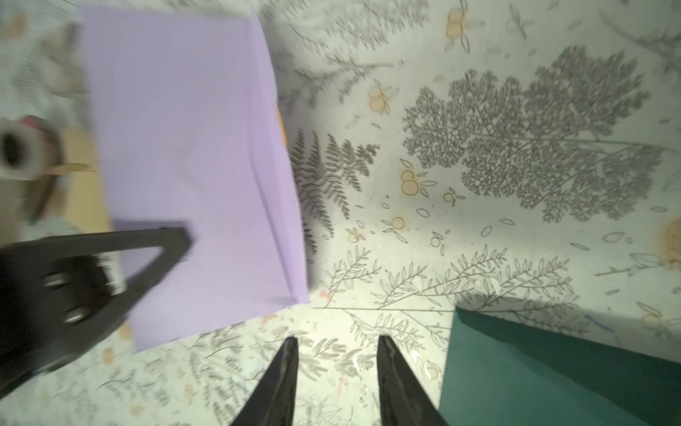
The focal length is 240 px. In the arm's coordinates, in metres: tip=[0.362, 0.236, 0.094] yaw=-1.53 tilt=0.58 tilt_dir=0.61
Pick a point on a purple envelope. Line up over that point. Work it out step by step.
Purple envelope: at (181, 74)
Going straight down, the gripper lands at: (376, 290)
Offset right in the picture ≈ -0.123 m
Offset up in the picture ≈ 0.138 m
Picture right, in the arm's axes = (cos(yaw), sin(yaw)) = (cos(-1.53), sin(-1.53)) = (0.041, -0.999)
Picture up, in the arm's axes = (-sin(yaw), cos(yaw)) = (0.999, 0.041)
Move = offset right * picture right + offset up * picture up = -0.123 * (0.041, -0.999) + 0.138 * (0.999, 0.041) = (0.133, 0.129) m
New position = tip + move = (0.362, 0.236) + (0.133, 0.129) = (0.495, 0.365) m
Length of the move = sqrt(0.133^2 + 0.129^2) = 0.185 m
Already lined up (within 0.02 m)? 0.185 >= 0.02, so no
